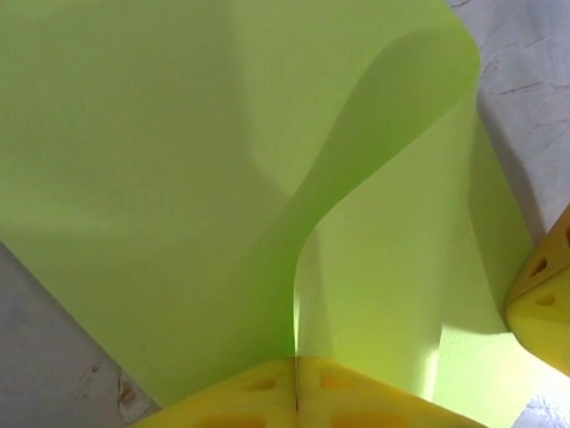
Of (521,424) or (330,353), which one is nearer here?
(330,353)

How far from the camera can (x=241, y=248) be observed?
0.297ft

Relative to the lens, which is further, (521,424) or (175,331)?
(521,424)

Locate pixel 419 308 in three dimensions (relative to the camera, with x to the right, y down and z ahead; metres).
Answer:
(0.031, 0.022, 0.113)

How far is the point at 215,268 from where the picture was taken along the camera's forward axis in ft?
0.291

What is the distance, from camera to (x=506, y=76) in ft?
0.398

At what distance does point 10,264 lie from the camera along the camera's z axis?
0.239ft

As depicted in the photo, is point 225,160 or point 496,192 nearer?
point 225,160

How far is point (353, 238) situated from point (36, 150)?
0.060 metres

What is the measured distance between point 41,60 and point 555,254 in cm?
12.1

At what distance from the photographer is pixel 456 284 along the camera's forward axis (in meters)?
0.120

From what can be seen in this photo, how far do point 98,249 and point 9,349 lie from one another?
19 millimetres

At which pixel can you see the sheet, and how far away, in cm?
(150,85), 7.9 cm

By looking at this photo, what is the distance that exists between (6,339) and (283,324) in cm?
4.7

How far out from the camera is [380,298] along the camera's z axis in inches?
4.20

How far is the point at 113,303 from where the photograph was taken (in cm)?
8.1

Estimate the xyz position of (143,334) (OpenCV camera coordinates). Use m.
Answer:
(-0.024, 0.020, 0.084)

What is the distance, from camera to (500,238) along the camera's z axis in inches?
4.98
